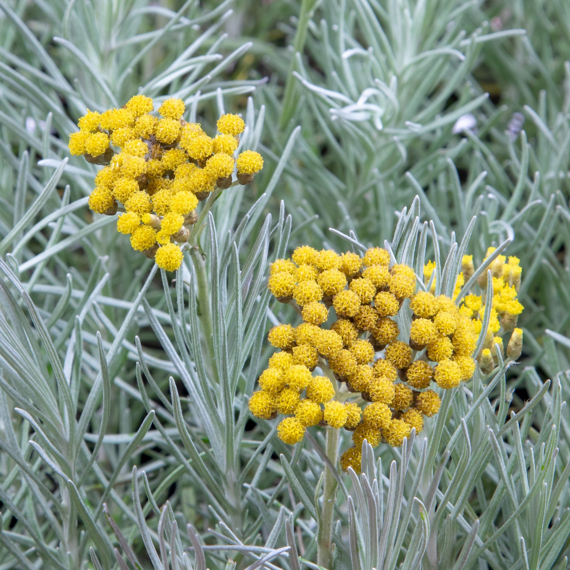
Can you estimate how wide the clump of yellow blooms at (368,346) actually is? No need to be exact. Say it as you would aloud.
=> Forty-eight millimetres
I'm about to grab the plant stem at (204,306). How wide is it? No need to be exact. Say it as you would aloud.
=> Two millimetres
